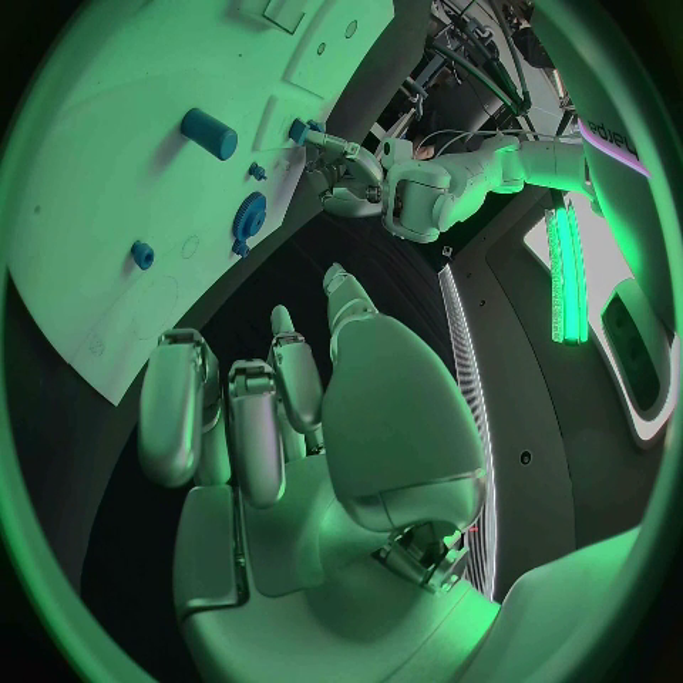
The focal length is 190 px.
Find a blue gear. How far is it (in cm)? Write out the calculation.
Position in the image: (249, 216)
Opposite edges: (233, 250), (263, 193)
Size in pixels = sqrt((263 - 233)^2 + (250 - 193)^2) = 64 px
Physical size ≈ 7.7 cm
Distance from the camera = focal length * physical size / size in pixels = 190 * 7.7 / 64 = 22.9 cm
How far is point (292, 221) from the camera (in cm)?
46.6
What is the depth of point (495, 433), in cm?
104.5
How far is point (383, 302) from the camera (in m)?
1.450
